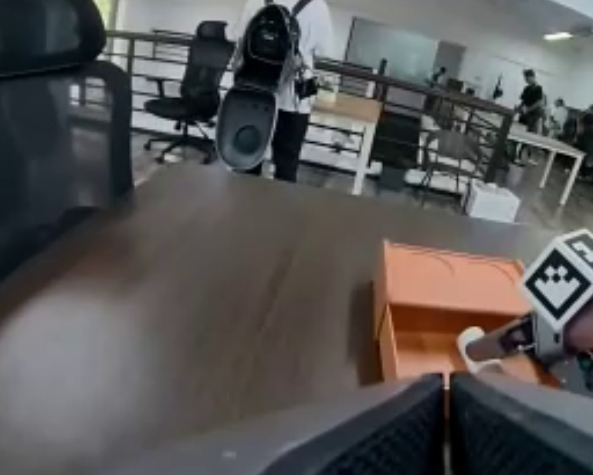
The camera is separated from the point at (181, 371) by 41.5 centimetres.
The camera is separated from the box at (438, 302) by 44.3 centimetres.
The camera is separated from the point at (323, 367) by 43.2 centimetres.
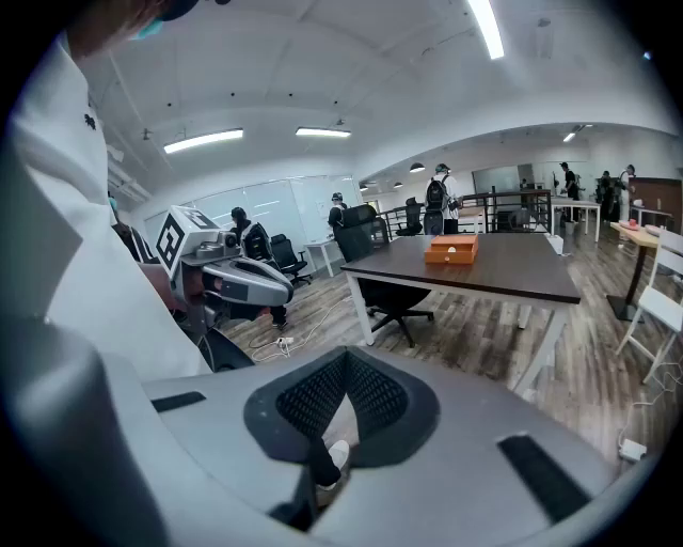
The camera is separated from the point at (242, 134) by 193.0 centimetres.
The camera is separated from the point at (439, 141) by 267.7 centimetres.
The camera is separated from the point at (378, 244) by 150.5 centimetres.
